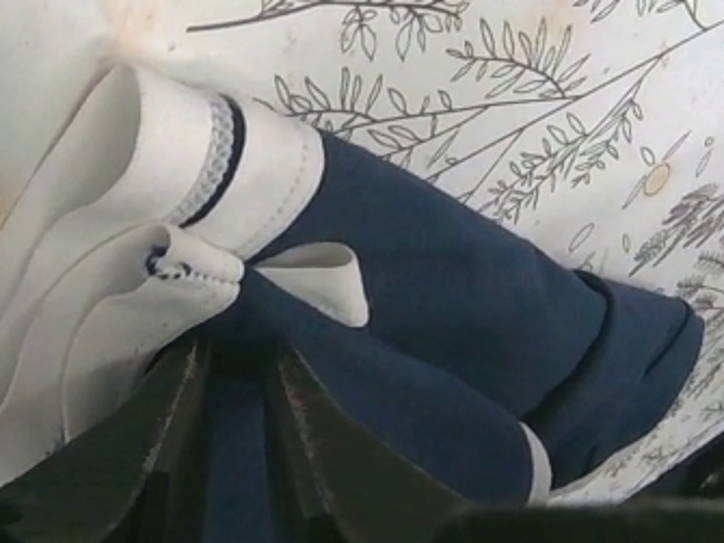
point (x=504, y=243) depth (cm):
17.9
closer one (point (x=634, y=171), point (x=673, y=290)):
point (x=634, y=171)
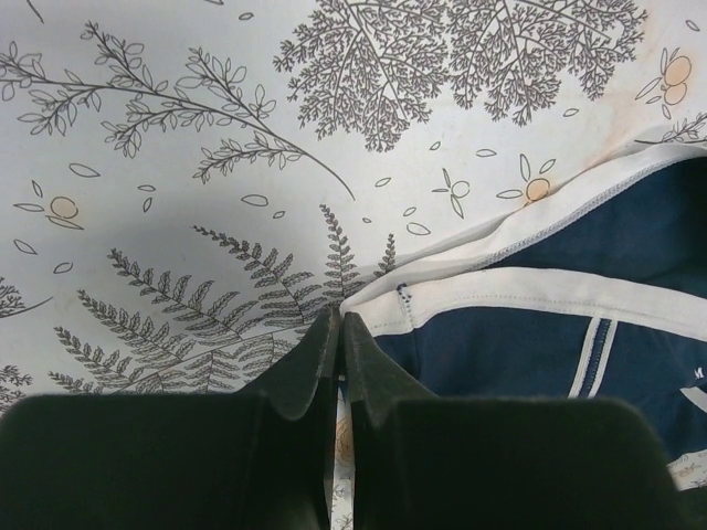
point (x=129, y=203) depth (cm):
13.6
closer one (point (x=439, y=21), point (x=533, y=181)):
point (x=439, y=21)
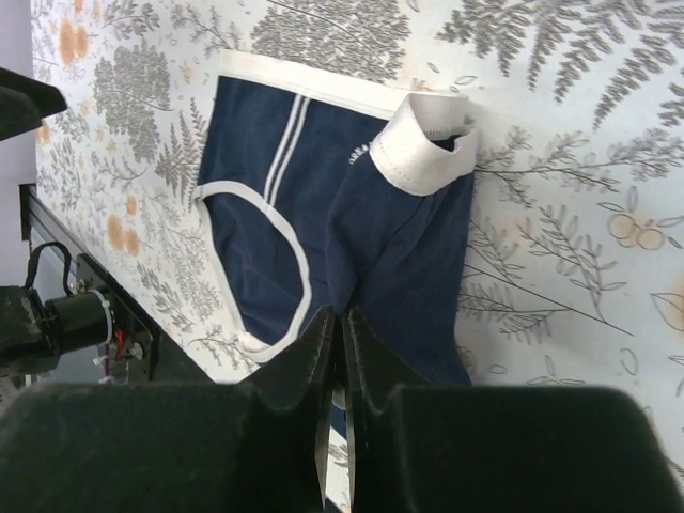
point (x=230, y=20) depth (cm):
28.5
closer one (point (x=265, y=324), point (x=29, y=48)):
point (x=265, y=324)
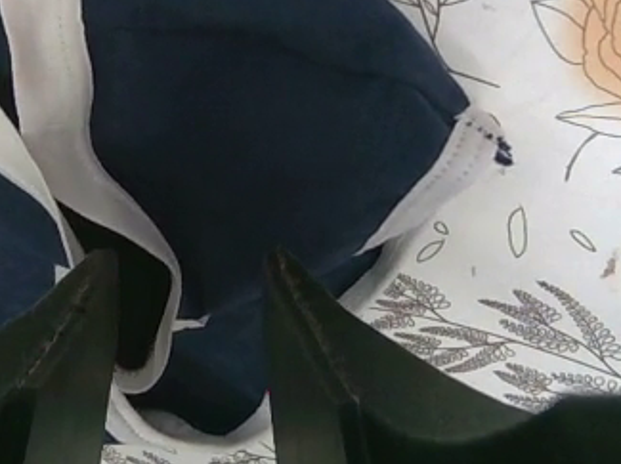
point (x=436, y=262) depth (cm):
18.2
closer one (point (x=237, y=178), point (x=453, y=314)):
point (x=237, y=178)
